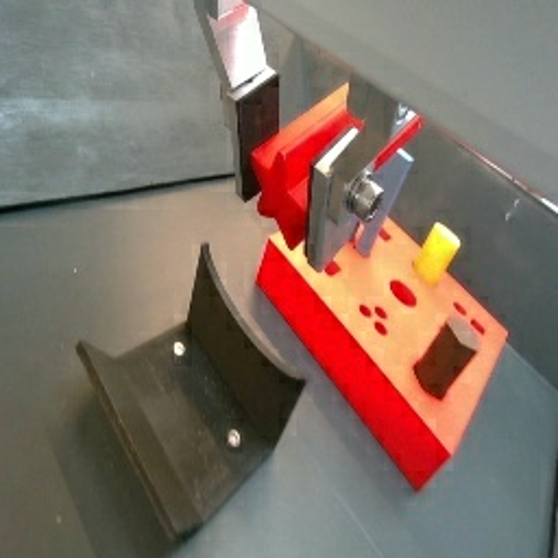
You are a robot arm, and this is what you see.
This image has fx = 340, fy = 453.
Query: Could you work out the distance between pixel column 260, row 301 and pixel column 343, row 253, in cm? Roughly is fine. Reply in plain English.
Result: Between pixel column 260, row 301 and pixel column 343, row 253, the distance is 11 centimetres.
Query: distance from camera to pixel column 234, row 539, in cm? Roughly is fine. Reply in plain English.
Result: Measured from the camera, pixel column 234, row 539 is 23 centimetres away.
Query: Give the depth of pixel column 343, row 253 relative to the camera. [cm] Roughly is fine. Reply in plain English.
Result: The distance from the camera to pixel column 343, row 253 is 40 centimetres.
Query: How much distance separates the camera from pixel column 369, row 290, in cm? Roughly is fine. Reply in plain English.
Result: Relative to the camera, pixel column 369, row 290 sits at a depth of 37 centimetres.
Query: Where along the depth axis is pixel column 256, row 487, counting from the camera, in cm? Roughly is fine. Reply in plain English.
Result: Looking through the camera, pixel column 256, row 487 is about 26 centimetres away.
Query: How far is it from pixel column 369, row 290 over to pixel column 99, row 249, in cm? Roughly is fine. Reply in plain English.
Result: The real-world distance between pixel column 369, row 290 and pixel column 99, row 249 is approximately 29 centimetres.
